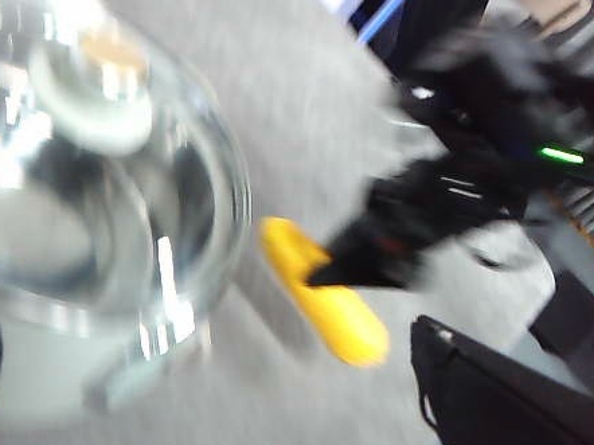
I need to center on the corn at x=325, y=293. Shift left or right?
Hmm, right.
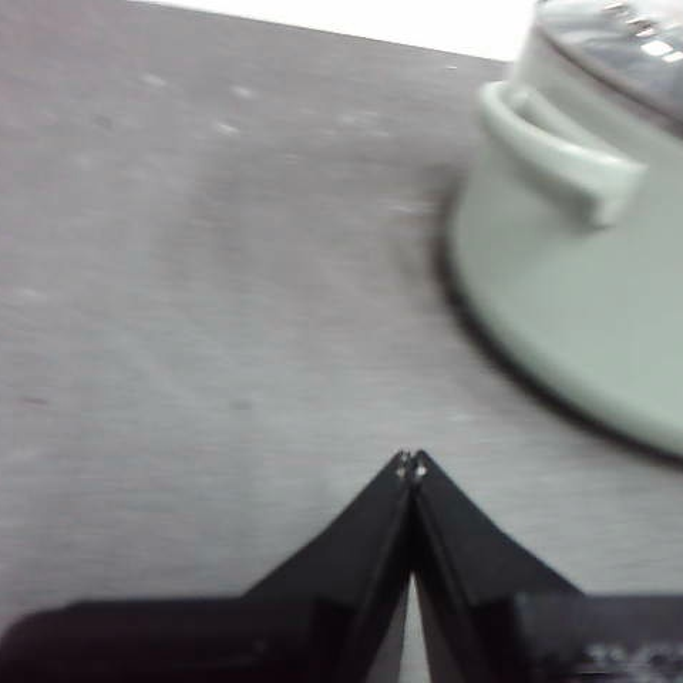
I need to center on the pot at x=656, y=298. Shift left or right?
Hmm, right.
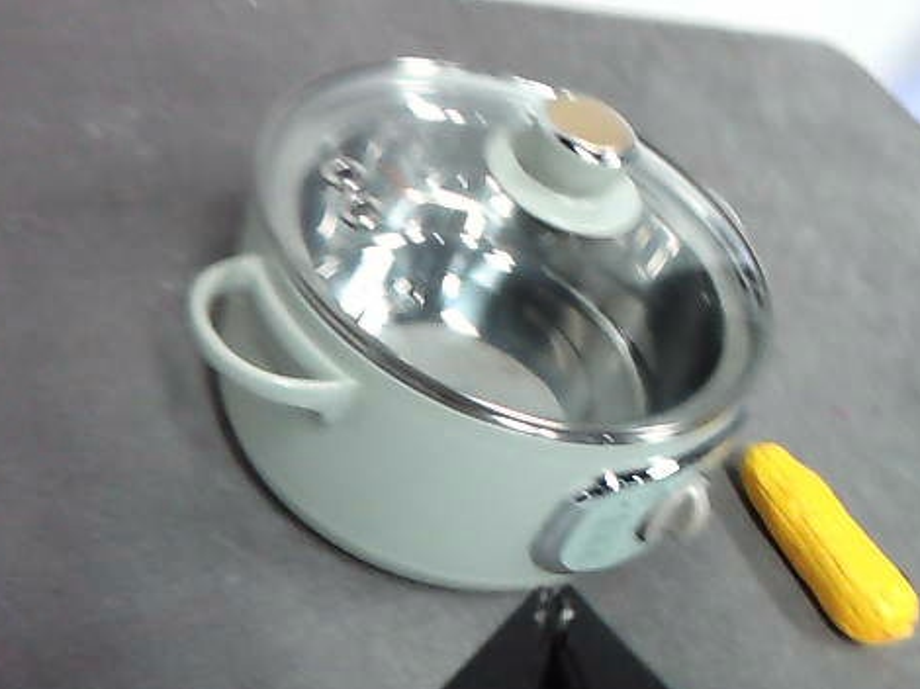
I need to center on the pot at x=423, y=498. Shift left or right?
Hmm, left.
